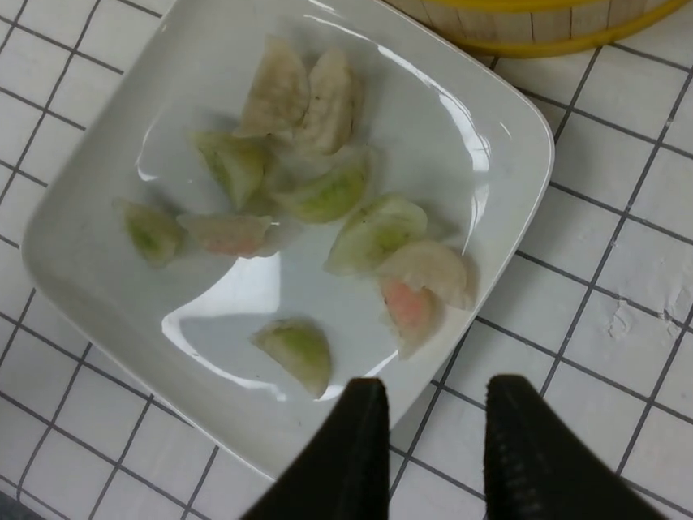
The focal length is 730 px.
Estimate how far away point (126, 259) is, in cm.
42.1
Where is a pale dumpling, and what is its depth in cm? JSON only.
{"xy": [280, 91], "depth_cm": 40.0}
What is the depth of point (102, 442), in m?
0.418
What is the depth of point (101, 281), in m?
0.422
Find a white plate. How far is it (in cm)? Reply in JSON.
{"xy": [456, 133], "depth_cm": 39.3}
